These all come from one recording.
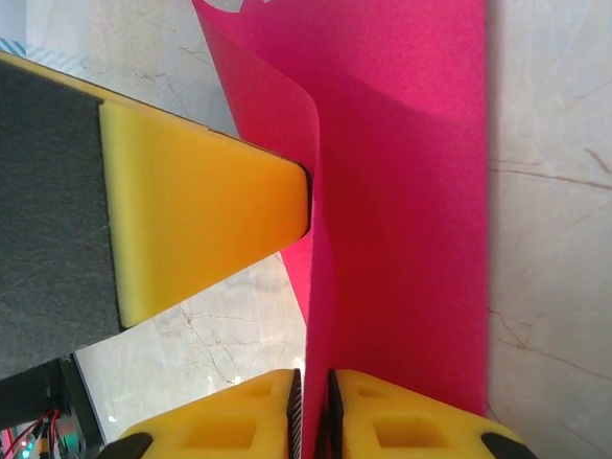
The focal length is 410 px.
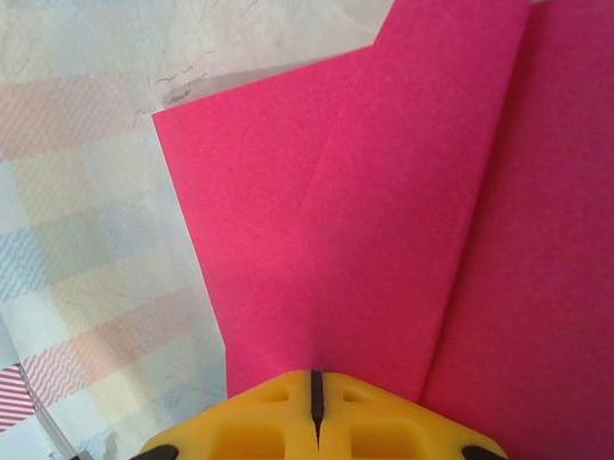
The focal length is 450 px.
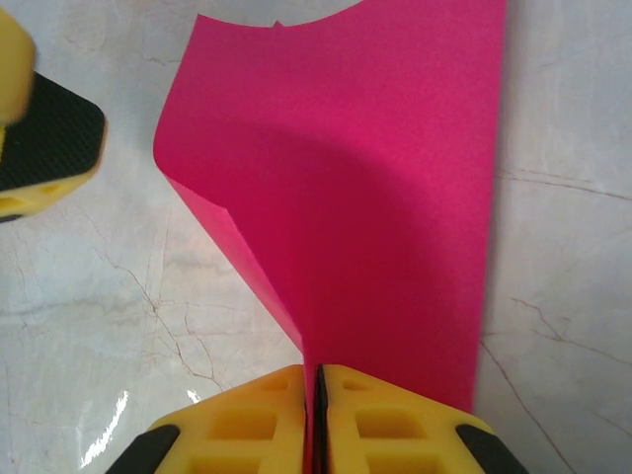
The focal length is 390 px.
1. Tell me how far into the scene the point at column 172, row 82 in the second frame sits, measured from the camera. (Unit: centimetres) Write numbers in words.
Ten centimetres
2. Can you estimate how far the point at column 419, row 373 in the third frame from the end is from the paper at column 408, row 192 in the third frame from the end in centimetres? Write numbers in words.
Four centimetres
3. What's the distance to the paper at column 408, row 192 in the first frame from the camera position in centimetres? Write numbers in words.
Eight centimetres
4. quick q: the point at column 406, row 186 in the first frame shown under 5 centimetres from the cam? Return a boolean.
False
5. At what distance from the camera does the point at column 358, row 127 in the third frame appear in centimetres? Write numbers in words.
Ten centimetres
